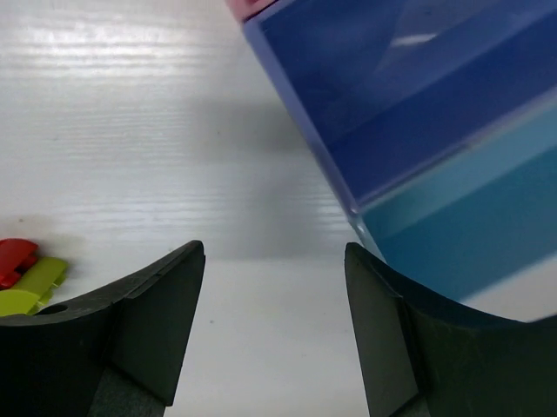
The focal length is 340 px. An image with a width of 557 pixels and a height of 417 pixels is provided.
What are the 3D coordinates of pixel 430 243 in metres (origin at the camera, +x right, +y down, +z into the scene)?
(0.085, 0.022, 0.201)

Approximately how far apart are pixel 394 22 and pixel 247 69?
76mm

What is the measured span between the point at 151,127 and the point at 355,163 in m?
0.106

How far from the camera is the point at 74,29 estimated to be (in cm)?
15.5

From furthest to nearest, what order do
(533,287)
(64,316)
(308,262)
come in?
(533,287), (308,262), (64,316)

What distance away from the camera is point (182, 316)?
12.0cm

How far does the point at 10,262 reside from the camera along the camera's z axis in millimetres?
179

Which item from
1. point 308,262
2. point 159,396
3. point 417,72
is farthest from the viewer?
point 308,262

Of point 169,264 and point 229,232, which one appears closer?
point 169,264

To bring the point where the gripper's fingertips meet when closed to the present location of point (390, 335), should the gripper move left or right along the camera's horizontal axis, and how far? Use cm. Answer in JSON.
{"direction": "right", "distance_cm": 3.1}

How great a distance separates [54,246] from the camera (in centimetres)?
19.9

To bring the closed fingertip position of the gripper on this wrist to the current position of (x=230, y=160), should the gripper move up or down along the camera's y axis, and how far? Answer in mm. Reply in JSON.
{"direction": "up", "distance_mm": 44}

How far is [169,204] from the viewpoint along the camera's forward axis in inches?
7.71

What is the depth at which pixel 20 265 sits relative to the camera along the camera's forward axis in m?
0.188

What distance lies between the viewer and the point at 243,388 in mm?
268

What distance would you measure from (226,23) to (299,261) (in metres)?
0.142

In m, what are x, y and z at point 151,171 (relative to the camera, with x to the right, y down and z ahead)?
(-0.074, -0.019, 0.187)

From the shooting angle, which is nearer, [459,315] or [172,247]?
[459,315]

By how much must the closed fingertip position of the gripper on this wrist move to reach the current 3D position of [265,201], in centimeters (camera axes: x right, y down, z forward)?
(-0.6, -2.2, 5.3)

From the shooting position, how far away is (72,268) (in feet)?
0.676

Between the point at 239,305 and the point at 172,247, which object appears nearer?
the point at 172,247

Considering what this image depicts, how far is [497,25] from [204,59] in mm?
148

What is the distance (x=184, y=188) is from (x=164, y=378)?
0.111 meters

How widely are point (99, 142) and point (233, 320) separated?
0.142m

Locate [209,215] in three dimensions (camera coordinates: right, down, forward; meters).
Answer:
(-0.045, 0.006, 0.202)

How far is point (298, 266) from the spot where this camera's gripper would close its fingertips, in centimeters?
7.9

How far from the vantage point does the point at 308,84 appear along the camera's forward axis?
17.3cm
